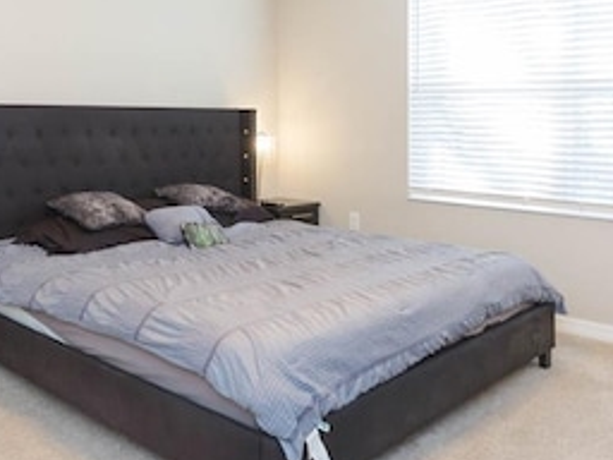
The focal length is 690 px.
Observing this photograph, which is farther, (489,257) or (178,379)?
(489,257)

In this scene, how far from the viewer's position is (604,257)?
4110mm

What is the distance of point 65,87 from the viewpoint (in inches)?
153

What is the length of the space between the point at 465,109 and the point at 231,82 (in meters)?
1.68

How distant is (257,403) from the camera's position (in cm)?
208

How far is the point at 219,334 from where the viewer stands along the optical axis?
226 centimetres

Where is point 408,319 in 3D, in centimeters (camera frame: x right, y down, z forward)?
(35, 30, 262)

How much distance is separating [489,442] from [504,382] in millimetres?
630

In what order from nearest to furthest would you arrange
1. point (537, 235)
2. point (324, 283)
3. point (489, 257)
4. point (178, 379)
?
point (178, 379), point (324, 283), point (489, 257), point (537, 235)

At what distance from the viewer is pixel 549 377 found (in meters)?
3.54

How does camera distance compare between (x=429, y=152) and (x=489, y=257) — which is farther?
(x=429, y=152)

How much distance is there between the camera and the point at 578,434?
295 centimetres

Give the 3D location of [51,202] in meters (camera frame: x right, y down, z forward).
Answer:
(-1.37, -0.15, 3.60)

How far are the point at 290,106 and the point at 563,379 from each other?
2.77 m

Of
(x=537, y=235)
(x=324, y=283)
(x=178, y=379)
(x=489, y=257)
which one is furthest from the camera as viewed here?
(x=537, y=235)

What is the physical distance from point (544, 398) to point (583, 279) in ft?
3.77

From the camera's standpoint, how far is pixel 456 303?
287 centimetres

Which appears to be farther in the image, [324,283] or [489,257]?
[489,257]

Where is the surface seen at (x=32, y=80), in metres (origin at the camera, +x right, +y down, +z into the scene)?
(-1.57, -0.85, 3.71)

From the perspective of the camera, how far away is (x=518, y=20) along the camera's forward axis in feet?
13.7

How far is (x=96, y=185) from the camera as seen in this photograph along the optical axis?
13.0 ft

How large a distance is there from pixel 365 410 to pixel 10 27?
273 cm

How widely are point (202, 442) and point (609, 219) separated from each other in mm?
2783
